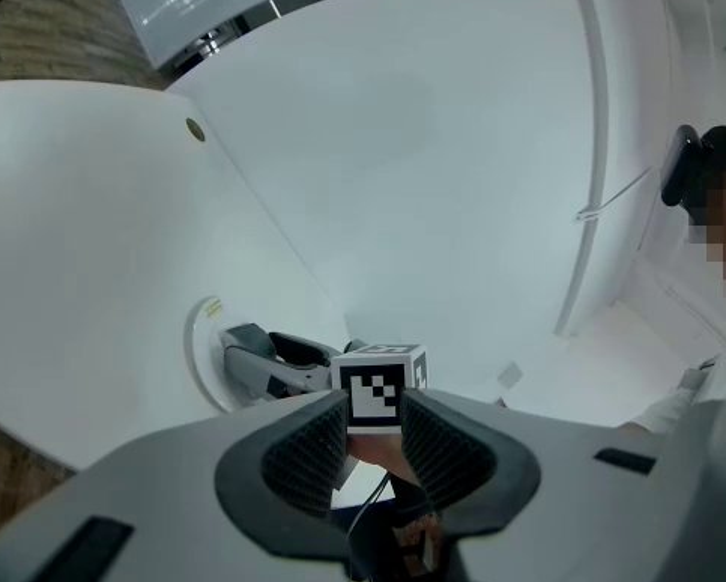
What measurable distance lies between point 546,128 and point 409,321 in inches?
39.43

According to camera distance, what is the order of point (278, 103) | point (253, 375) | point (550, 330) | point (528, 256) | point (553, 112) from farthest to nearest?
point (550, 330) > point (528, 256) > point (553, 112) > point (278, 103) > point (253, 375)

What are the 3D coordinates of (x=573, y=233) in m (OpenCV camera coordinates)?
(1.198, -0.311, 0.968)

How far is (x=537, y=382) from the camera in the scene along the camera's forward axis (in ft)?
5.42

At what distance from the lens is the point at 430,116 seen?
52.5cm

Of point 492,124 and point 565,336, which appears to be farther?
point 565,336

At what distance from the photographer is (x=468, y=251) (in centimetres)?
86.2

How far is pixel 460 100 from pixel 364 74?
29.6 centimetres

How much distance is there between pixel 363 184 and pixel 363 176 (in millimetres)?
22

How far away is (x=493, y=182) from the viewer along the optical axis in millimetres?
692

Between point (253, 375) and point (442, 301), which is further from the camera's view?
point (442, 301)

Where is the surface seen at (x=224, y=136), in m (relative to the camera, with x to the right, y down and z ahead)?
(-0.354, -0.381, 0.451)

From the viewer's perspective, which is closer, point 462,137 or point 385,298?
point 462,137

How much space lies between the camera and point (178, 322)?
7.82 inches

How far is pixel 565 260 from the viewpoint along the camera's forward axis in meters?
1.09

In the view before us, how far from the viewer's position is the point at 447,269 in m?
0.89

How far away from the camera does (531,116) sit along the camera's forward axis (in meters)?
0.55

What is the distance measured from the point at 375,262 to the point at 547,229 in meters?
0.90

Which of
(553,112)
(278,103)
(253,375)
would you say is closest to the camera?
(253,375)

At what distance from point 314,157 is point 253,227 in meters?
0.25

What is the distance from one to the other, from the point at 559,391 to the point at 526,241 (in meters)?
1.61

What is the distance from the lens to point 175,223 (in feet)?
0.80

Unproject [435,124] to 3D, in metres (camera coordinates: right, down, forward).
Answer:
(0.205, -0.485, 0.540)
